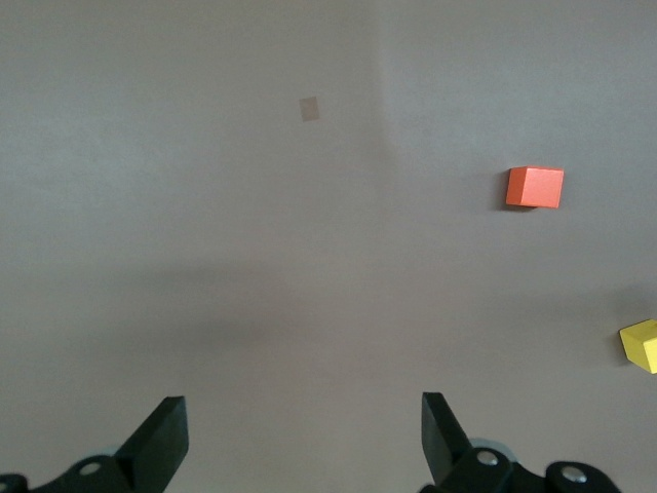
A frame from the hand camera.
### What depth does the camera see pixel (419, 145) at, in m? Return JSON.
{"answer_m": 0.539}

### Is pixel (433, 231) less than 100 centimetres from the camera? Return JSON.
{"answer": true}

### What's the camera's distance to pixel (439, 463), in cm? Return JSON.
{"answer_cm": 12.7}

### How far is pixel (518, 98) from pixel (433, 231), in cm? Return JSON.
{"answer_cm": 20.9}

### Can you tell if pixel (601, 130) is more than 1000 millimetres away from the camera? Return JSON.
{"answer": false}

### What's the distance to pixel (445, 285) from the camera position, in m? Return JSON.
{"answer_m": 0.565}

